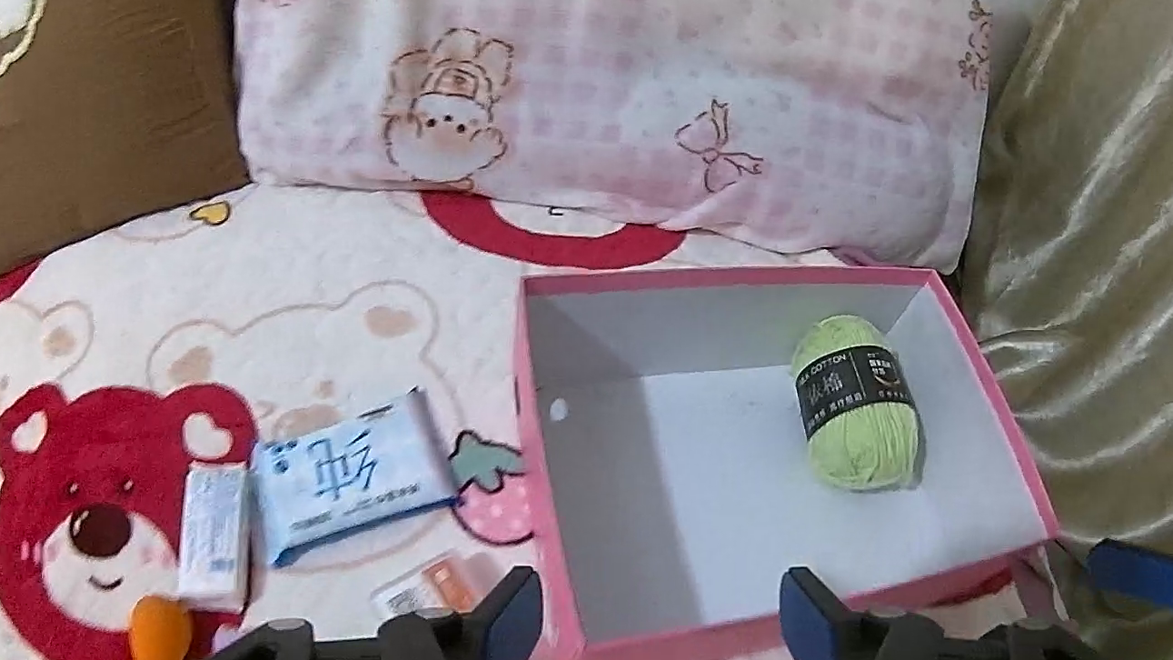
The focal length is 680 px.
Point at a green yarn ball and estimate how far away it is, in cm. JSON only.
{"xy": [860, 413], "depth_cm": 41.1}
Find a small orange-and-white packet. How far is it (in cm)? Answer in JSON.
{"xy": [431, 583], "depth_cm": 34.6}
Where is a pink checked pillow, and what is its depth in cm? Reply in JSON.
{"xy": [609, 64], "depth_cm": 45.5}
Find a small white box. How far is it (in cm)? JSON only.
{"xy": [213, 535], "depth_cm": 33.7}
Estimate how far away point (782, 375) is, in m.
0.495
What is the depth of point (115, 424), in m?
0.362
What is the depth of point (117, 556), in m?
0.323
